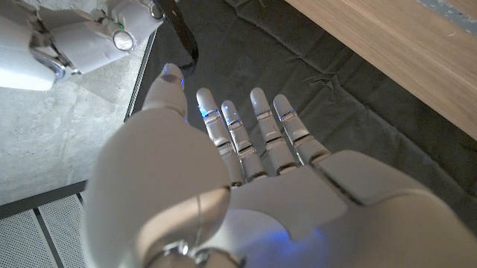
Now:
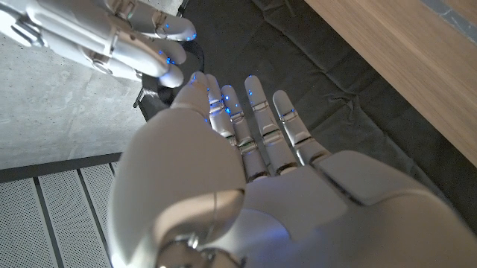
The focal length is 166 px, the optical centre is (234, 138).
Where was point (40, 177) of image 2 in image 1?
[40, 207]
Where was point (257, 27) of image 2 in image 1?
[231, 24]
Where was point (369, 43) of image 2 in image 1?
[336, 22]
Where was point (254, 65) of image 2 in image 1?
[233, 62]
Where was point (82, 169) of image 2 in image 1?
[82, 192]
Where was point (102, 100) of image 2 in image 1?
[92, 121]
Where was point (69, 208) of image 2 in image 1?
[73, 233]
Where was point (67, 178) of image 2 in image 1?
[68, 204]
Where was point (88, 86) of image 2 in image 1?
[75, 109]
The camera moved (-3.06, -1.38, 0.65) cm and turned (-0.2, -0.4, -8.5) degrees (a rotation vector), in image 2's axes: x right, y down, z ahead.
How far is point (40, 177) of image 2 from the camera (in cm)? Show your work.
Same point in image 1: (40, 207)
Lens distortion: small, but non-square pixels can throw off triangulation
Depth by eye ~ 96.8 cm
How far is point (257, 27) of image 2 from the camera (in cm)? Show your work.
Same point in image 1: (231, 24)
Lens distortion: small, but non-square pixels can throw off triangulation
Depth by eye ~ 59.3 cm
